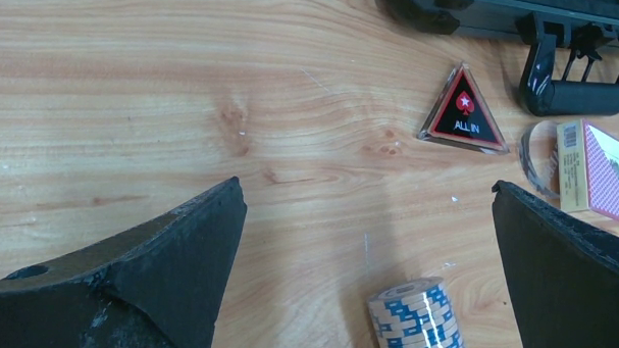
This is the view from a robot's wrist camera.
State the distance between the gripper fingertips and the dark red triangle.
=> 152 millimetres.
